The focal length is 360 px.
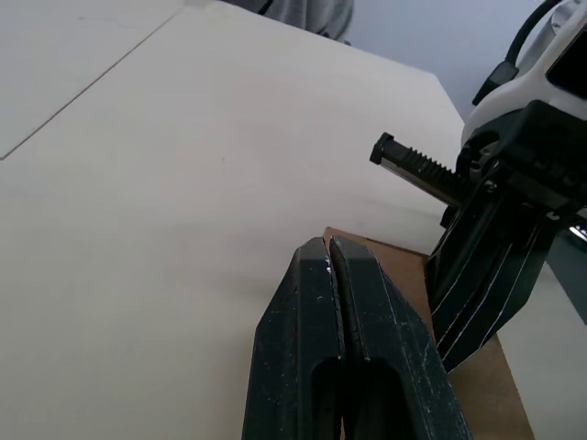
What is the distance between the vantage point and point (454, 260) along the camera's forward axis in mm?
124

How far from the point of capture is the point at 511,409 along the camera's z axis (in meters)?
0.102

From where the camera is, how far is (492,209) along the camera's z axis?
5.06 inches

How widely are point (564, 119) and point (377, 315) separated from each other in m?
0.107

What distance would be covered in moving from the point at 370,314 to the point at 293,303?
0.014m

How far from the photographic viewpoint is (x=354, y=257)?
76mm

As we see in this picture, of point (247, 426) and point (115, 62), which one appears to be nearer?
point (247, 426)

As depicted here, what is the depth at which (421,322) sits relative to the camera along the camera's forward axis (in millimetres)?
65

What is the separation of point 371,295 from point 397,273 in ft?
0.173

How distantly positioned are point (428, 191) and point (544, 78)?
60 millimetres

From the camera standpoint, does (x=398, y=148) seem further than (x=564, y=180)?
Yes

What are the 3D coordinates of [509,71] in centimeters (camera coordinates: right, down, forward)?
(9.6, -6.6, 16.0)

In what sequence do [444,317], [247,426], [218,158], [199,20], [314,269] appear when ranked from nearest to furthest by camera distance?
[247,426] < [314,269] < [444,317] < [218,158] < [199,20]

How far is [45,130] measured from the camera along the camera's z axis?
0.237 metres

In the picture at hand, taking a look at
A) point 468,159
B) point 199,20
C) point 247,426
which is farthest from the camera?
point 199,20

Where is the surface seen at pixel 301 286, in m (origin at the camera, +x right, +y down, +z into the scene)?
(0.001, 0.013, 0.068)

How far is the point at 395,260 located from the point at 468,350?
0.113 feet

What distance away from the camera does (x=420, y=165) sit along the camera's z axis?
16.2cm

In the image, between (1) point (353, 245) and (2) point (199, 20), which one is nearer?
(1) point (353, 245)

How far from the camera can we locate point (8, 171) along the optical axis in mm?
203

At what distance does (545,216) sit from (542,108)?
3.8 cm

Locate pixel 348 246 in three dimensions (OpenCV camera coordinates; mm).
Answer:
(12, 6, 82)

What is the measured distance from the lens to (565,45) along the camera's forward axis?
0.129 m
